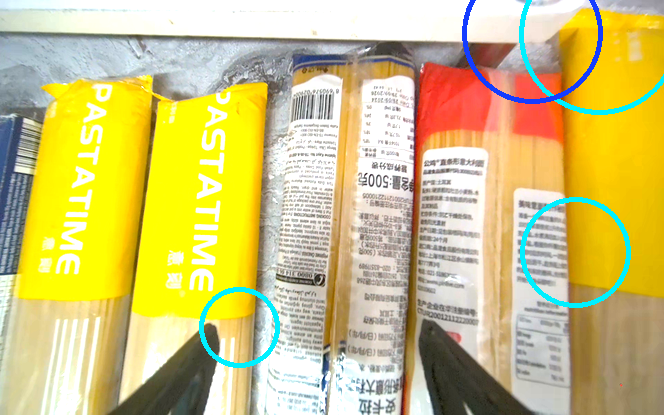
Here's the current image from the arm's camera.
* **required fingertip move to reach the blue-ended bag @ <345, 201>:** 2 centimeters to the right; 2 centimeters up; 7 centimeters forward
